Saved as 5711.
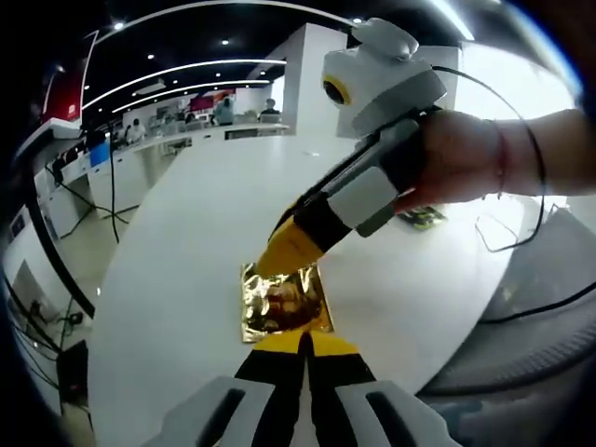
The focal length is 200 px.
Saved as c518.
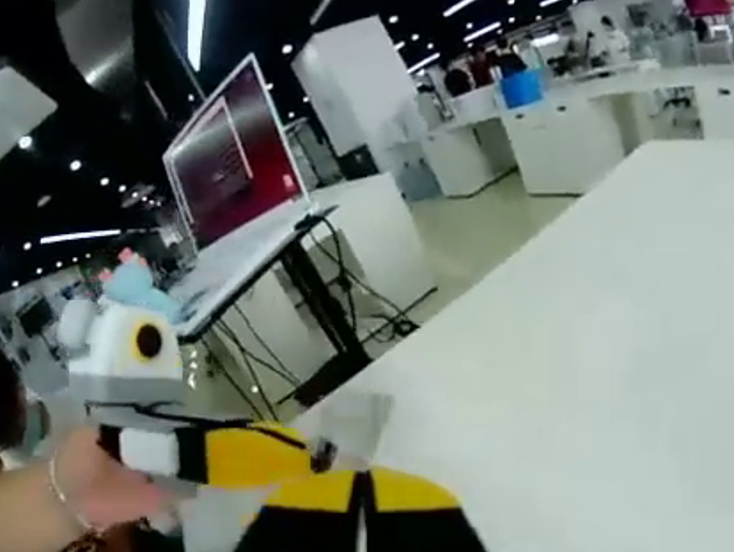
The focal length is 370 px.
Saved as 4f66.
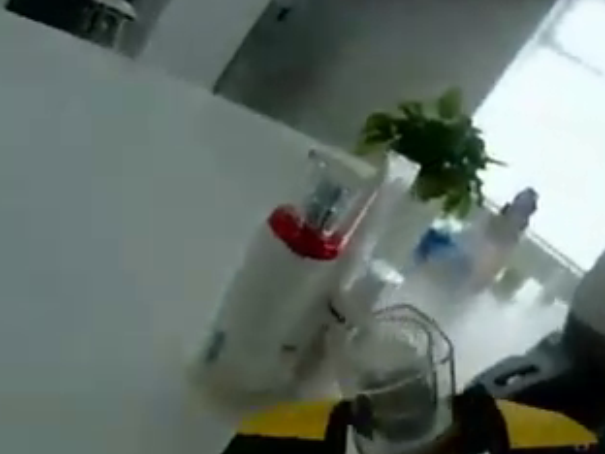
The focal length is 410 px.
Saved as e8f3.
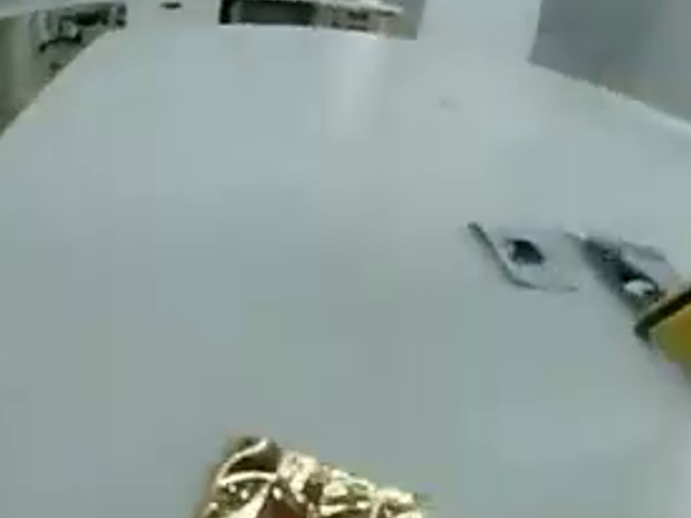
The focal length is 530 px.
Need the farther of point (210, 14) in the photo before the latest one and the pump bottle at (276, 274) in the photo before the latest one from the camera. Point (210, 14) in the photo before the latest one.
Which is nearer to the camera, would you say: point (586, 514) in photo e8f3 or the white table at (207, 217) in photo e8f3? Point (586, 514) in photo e8f3.
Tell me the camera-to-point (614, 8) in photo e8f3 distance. 2.608 m.
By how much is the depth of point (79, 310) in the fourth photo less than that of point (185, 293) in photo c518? 0.263 m.
